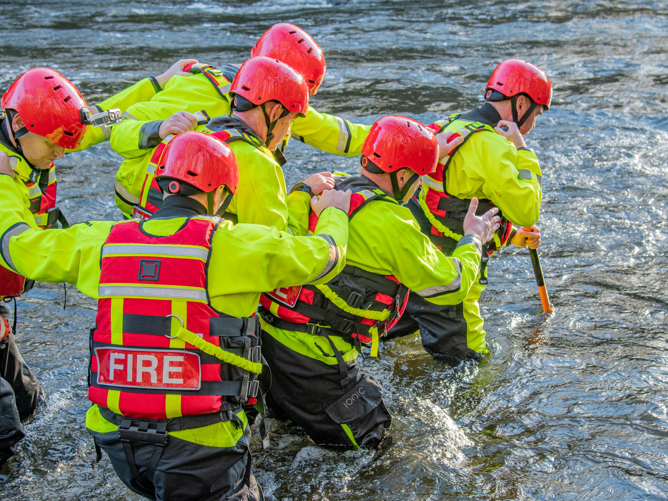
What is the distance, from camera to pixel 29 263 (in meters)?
3.62

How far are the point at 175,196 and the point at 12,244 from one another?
844mm

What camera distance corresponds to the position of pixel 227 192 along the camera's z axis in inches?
151

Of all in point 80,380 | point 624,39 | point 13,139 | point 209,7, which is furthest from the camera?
point 209,7

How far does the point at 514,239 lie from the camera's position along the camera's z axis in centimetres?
643

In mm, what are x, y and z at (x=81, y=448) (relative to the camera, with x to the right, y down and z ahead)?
(-1696, 1331, 5002)

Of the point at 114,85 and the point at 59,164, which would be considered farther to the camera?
the point at 114,85

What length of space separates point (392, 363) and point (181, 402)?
9.97 ft

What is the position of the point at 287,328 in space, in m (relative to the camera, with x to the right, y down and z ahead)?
(-0.28, 0.47, 4.56)

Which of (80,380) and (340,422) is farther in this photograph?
(80,380)

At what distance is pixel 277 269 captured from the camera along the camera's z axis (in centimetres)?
360

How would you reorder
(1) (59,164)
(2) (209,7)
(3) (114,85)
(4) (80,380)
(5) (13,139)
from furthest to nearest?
1. (2) (209,7)
2. (3) (114,85)
3. (1) (59,164)
4. (4) (80,380)
5. (5) (13,139)

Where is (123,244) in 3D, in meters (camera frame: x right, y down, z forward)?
(-0.96, -0.02, 3.44)

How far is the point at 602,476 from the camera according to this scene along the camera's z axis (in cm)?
475

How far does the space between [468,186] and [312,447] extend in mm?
2310

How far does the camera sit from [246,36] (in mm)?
16898

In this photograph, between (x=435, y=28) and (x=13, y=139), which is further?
(x=435, y=28)

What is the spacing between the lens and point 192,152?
142 inches

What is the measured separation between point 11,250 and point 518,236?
13.7ft

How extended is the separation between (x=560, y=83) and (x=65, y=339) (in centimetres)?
1064

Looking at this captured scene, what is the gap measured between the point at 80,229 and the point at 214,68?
2165 millimetres

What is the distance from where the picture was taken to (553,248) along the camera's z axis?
8.38 meters

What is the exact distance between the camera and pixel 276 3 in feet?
69.7
